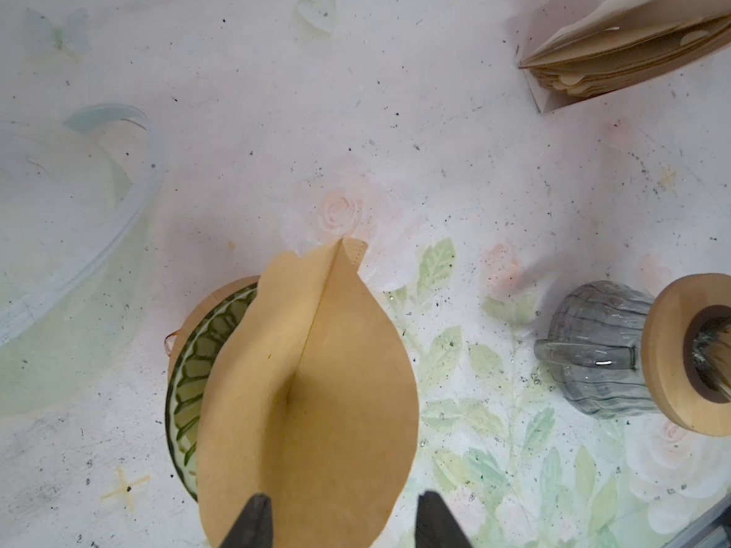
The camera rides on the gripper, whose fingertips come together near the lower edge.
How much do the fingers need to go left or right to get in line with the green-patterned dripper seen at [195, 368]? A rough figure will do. 6 cm to the left
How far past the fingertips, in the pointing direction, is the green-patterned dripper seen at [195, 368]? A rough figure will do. 7 cm
